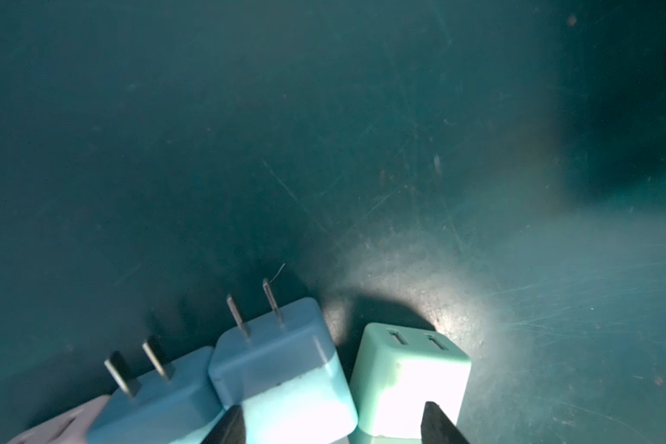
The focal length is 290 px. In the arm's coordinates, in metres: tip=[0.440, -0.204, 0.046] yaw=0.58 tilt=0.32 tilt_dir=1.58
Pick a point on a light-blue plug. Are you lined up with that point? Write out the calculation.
Light-blue plug: at (283, 379)
Spot straight below the gripper: (332, 393)
Offset right in the image: about -0.016 m
Offset up in the image: about 0.007 m
Image right, in the arm's axes = (cos(yaw), sin(yaw)) = (cos(0.58), sin(0.58)) = (0.836, 0.548)
Image up, in the arm's axes = (-sin(yaw), cos(yaw)) = (-0.548, 0.836)
Move = offset right * image right + offset up * image up = -0.016 * (0.836, 0.548) + 0.007 * (-0.548, 0.836) = (-0.017, -0.003) m
Target = tip + move = (0.440, -0.204) + (-0.017, -0.003) = (0.423, -0.207) m
Distance to move = sqrt((-0.017)^2 + (-0.003)^2) = 0.017 m
Lined up (within 0.02 m)? 0.017 < 0.02, so yes
